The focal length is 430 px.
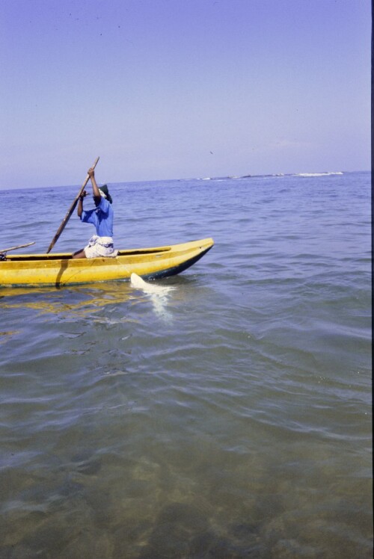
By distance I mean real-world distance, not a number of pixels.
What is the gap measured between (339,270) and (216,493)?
6.58m

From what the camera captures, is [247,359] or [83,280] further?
[83,280]

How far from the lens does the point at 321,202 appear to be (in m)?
24.2

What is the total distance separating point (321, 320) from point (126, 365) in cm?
284

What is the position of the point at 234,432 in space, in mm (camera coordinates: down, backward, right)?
(1284, -3619, 399)

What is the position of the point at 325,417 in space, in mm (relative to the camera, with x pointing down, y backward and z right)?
(1211, -3781, 1217)

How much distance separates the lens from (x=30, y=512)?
9.37 feet

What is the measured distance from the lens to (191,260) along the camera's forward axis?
27.8 feet

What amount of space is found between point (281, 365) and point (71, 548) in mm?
2875

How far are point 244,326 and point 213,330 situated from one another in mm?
449

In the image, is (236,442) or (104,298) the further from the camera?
(104,298)

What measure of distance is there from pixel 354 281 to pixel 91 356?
196 inches

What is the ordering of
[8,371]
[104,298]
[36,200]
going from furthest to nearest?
[36,200] > [104,298] > [8,371]

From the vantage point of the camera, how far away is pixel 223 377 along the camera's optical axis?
453 cm

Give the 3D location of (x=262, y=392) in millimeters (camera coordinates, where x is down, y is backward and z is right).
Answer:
(1105, -4203, 740)

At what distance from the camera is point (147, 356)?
5180mm

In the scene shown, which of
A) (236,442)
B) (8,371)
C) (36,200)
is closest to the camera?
(236,442)

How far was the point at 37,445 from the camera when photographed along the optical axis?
3.54 m

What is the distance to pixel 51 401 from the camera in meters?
4.19

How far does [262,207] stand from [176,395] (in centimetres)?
2136

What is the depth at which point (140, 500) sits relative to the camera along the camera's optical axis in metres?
2.93

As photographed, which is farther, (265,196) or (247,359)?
(265,196)

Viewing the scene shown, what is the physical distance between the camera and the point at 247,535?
2.62 m
